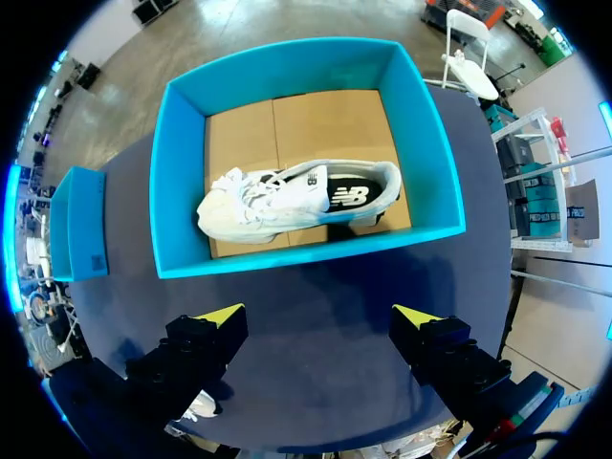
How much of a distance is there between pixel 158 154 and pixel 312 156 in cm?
24.5

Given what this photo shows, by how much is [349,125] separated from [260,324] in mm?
393

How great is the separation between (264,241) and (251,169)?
0.438 feet

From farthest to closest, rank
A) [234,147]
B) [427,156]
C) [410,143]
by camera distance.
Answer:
1. [234,147]
2. [410,143]
3. [427,156]

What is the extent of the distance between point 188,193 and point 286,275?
0.212 metres

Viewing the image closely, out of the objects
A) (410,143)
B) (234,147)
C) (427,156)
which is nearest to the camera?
(427,156)

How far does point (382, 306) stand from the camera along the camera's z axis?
0.330 metres

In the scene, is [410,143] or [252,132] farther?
[252,132]

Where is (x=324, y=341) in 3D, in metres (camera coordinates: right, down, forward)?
(0.010, 0.193, 0.330)

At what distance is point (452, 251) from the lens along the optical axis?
330 millimetres

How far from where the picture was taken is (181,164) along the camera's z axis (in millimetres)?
246

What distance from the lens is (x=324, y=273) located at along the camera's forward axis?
328 mm

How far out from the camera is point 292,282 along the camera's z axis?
32.7 cm

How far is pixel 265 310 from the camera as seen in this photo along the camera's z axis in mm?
327

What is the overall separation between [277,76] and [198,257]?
0.327 metres

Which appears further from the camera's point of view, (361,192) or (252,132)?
(252,132)

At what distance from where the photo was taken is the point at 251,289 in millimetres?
326

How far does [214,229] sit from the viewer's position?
10.24 inches

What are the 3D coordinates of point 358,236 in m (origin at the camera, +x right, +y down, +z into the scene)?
(0.063, 0.002, 0.324)

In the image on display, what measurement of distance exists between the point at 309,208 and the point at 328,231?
4.97 inches

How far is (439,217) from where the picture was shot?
23.7 centimetres

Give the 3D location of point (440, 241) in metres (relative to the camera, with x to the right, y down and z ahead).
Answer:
(0.227, 0.012, 0.330)

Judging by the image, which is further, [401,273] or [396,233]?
[401,273]
